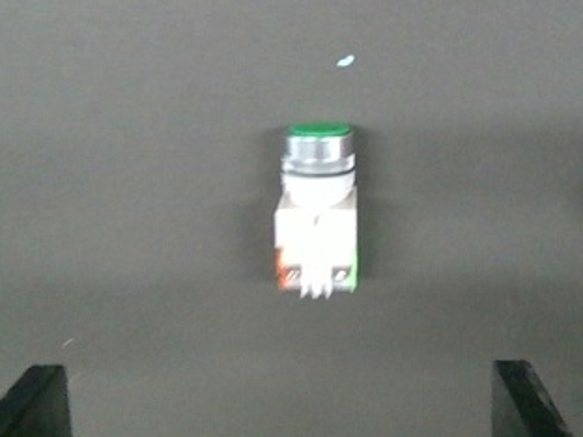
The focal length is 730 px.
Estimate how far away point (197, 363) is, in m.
0.321
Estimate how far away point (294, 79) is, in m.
0.294
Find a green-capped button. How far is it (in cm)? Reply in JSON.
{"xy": [318, 211], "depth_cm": 27.0}
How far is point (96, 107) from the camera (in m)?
0.299
